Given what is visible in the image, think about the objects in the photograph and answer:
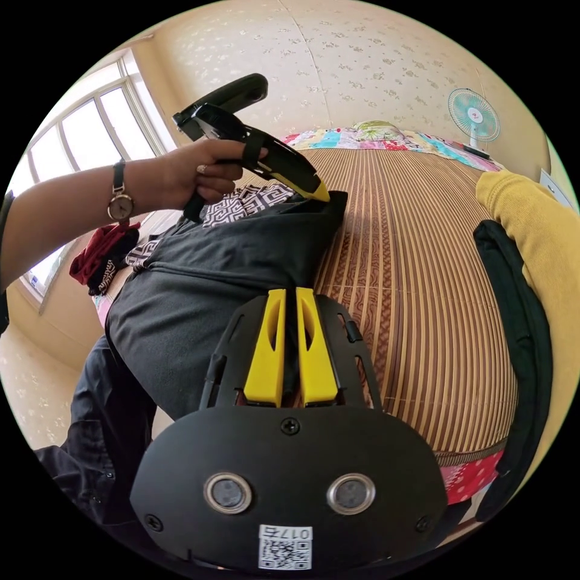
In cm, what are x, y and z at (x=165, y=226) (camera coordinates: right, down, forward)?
(-52.1, -28.6, 56.4)

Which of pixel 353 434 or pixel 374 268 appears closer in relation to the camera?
pixel 353 434

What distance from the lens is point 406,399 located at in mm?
109

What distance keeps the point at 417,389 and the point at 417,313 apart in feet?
0.254

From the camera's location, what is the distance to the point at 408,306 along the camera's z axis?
0.157 metres

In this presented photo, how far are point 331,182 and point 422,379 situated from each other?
1.490 ft

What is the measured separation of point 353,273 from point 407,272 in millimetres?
71

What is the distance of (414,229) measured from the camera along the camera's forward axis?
0.718 feet

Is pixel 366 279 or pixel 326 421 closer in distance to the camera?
pixel 326 421

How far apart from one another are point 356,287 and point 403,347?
85mm

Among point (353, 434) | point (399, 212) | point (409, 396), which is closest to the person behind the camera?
point (353, 434)

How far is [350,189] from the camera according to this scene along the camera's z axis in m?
0.338

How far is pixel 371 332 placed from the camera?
0.505 ft

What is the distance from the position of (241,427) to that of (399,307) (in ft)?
0.588

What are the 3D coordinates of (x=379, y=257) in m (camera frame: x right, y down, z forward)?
(0.119, -0.051, 0.205)

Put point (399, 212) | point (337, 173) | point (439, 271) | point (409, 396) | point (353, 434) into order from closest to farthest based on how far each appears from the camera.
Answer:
1. point (353, 434)
2. point (409, 396)
3. point (439, 271)
4. point (399, 212)
5. point (337, 173)

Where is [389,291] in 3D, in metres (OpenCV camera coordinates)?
(0.113, -0.004, 0.173)

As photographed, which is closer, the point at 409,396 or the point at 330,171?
the point at 409,396

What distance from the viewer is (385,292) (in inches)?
6.86

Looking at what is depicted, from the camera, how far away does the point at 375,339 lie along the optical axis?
0.148 meters

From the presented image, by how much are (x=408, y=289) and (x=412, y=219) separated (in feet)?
0.542

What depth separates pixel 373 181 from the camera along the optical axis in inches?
13.45

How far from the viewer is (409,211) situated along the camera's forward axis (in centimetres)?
24.9
